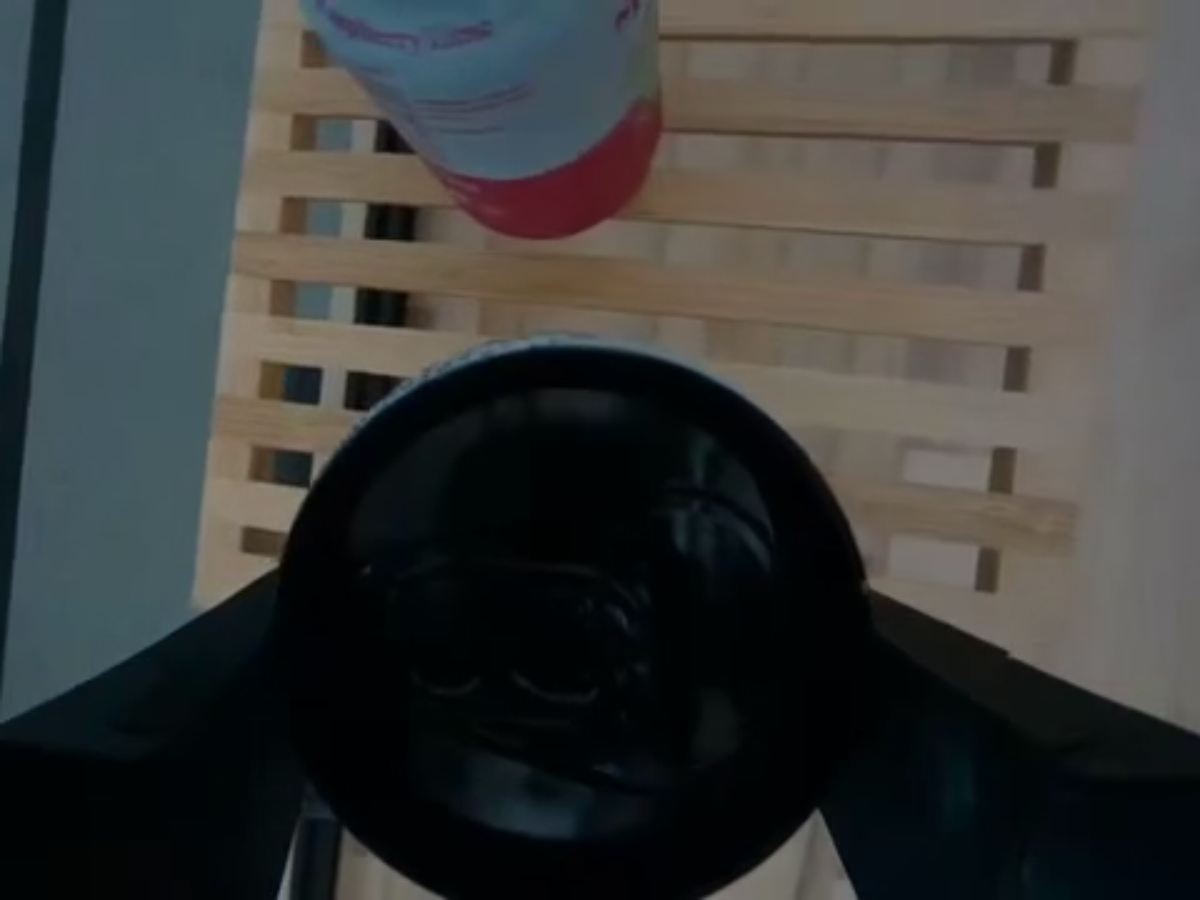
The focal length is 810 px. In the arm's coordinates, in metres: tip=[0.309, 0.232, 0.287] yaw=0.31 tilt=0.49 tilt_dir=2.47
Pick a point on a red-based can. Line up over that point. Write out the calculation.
Red-based can: at (491, 113)
Where the gripper would land: (569, 599)
Gap right in the image ≈ -0.021 m
Gap up in the image ≈ 0.085 m
Image right, in the arm's axes = (cos(yaw), sin(yaw)) = (cos(0.31), sin(0.31)) = (0.952, 0.305)
Image up, in the arm's axes = (-sin(yaw), cos(yaw)) = (-0.305, 0.952)
Move = gap right · image right + gap up · image up = -0.021 · (0.952, 0.305) + 0.085 · (-0.305, 0.952) = (-0.046, 0.075) m
New position = tip + move = (0.309, 0.232) + (-0.046, 0.075) = (0.263, 0.307) m
Length of the move = √((-0.046)² + 0.075²) = 0.088 m
Already lined up (within 0.02 m)? 0.088 ≥ 0.02, so no
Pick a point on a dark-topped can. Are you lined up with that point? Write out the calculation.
Dark-topped can: at (571, 616)
Where the gripper would land: (569, 599)
Gap right in the image ≈ 0.006 m
Gap up in the image ≈ 0.002 m
Image right, in the arm's axes = (cos(yaw), sin(yaw)) = (cos(0.31), sin(0.31)) = (0.952, 0.305)
Image up, in the arm's axes = (-sin(yaw), cos(yaw)) = (-0.305, 0.952)
Move = gap right · image right + gap up · image up = 0.006 · (0.952, 0.305) + 0.002 · (-0.305, 0.952) = (0.005, 0.004) m
New position = tip + move = (0.309, 0.232) + (0.005, 0.004) = (0.314, 0.236) m
Length of the move = √(0.005² + 0.004²) = 0.006 m
Lined up (within 0.02 m)? 0.006 < 0.02, so yes
